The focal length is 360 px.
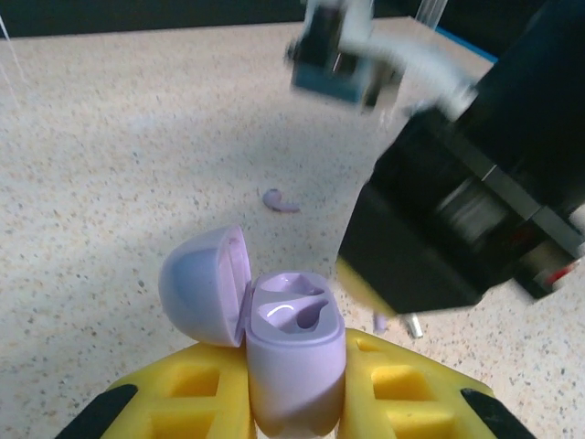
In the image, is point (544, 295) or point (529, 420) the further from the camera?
point (529, 420)

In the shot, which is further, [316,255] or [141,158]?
[141,158]

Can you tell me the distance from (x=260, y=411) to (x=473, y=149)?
8.6 centimetres

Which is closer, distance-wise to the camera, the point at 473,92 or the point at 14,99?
the point at 473,92

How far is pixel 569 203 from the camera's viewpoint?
0.366 ft

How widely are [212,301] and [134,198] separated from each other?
25.7 cm

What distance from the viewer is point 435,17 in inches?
30.64

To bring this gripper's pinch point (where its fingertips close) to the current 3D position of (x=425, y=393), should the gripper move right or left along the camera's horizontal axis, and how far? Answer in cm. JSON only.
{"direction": "right", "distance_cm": 2.4}

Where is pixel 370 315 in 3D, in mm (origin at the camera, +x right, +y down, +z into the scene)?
(56, 70, 255)

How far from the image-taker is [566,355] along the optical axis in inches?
10.18

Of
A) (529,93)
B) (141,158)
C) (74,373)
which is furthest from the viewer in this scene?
(141,158)

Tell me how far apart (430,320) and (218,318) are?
23.3cm

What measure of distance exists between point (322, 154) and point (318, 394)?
329mm

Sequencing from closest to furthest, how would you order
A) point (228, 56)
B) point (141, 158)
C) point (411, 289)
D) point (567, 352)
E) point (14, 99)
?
1. point (411, 289)
2. point (567, 352)
3. point (141, 158)
4. point (14, 99)
5. point (228, 56)

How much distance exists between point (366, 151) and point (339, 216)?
11.4 centimetres

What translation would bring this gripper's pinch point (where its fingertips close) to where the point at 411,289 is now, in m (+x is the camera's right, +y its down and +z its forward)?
(0.045, -0.007, 0.045)

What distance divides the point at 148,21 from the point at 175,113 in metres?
0.225

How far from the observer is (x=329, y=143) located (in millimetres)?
394

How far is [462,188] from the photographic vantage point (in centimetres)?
10.1

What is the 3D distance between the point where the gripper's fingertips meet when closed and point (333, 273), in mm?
185

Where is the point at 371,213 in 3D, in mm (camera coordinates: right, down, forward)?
(30, -2, 136)

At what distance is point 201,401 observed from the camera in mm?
62

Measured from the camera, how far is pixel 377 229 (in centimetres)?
13.7

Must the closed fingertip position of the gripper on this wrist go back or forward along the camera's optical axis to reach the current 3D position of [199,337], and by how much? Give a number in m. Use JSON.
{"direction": "back", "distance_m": 0.022}

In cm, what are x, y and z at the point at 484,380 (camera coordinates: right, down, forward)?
(12.8, 10.8, 23.5)

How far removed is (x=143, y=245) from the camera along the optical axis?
10.35 inches

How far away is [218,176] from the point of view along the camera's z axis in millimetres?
327
